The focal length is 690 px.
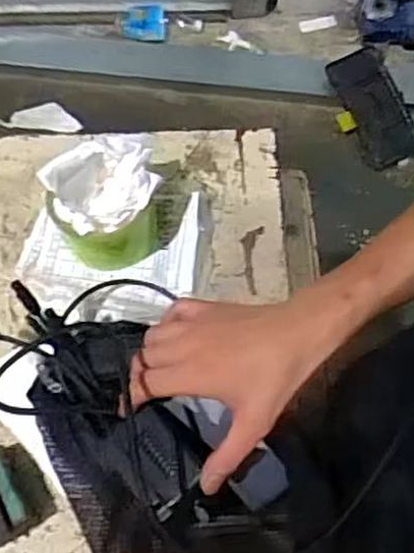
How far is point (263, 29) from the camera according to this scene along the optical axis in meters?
1.842

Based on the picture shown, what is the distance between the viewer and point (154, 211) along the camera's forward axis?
2.224 feet

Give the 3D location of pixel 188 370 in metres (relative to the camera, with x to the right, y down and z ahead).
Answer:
(-0.012, 0.064, 0.477)

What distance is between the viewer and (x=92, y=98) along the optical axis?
5.866ft

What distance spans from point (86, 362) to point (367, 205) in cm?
122.7

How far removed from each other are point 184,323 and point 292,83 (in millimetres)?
1355

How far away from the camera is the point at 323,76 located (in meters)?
1.714

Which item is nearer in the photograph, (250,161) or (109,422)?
(109,422)

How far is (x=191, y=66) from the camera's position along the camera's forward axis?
175.8 centimetres

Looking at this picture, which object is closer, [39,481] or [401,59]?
[39,481]

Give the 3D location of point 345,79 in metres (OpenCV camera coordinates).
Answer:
(0.343, -0.487, 1.690)

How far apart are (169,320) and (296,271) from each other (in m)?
0.275

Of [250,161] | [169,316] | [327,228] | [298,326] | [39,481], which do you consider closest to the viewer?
[298,326]

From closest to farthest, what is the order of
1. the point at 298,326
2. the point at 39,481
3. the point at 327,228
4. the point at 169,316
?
the point at 298,326, the point at 169,316, the point at 39,481, the point at 327,228

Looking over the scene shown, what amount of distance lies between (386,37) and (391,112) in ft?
0.687

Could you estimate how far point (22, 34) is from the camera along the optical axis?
73.83 inches

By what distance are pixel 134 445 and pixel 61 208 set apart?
8.20 inches

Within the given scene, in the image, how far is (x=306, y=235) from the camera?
0.770 m

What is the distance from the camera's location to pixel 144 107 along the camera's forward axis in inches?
71.23

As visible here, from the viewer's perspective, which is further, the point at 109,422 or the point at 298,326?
the point at 109,422

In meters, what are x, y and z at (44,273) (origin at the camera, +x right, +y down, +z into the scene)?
(-0.153, -0.003, 0.658)

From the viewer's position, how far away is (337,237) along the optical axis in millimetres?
1607

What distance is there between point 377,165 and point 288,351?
1310 mm
